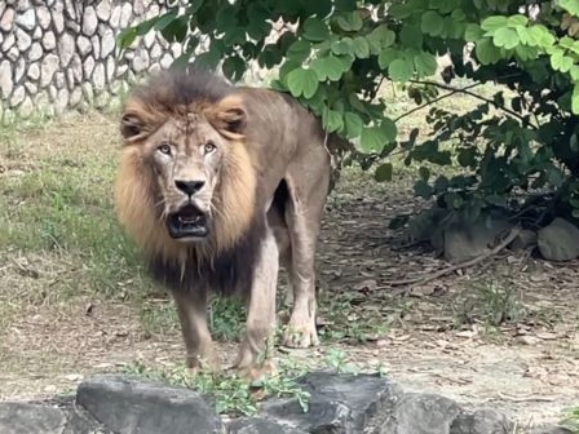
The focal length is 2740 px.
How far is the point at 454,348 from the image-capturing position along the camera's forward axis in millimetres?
12531

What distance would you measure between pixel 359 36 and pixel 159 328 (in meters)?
1.80

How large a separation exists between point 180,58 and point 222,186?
2.85m

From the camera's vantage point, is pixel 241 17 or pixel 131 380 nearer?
pixel 131 380

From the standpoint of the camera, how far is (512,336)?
1285 centimetres

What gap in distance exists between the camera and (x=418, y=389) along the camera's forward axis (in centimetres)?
1120

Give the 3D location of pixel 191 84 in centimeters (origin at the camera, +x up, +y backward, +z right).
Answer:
(49, -1018, -36)

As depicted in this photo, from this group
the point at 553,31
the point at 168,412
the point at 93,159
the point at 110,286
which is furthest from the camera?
the point at 93,159

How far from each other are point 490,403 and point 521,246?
465 centimetres

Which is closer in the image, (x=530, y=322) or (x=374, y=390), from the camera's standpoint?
(x=374, y=390)

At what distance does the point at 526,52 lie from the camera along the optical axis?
35.7 feet

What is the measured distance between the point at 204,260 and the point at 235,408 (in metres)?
1.57

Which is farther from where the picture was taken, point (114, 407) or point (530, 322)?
point (530, 322)

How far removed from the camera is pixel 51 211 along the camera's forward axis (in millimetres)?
16690

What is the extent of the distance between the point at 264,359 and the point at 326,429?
4.36ft

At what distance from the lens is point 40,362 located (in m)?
11.8

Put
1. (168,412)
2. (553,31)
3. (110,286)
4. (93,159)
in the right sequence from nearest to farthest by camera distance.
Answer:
1. (168,412)
2. (553,31)
3. (110,286)
4. (93,159)

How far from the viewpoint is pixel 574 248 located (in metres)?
15.2

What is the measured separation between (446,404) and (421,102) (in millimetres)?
7446

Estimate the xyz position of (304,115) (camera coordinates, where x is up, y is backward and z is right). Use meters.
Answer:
(0.47, -12.73, 0.07)

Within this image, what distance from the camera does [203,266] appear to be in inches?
411

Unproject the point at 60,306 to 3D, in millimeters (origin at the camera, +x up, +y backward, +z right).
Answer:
(-438, -13380, -1120)

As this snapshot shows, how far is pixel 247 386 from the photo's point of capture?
30.1 feet
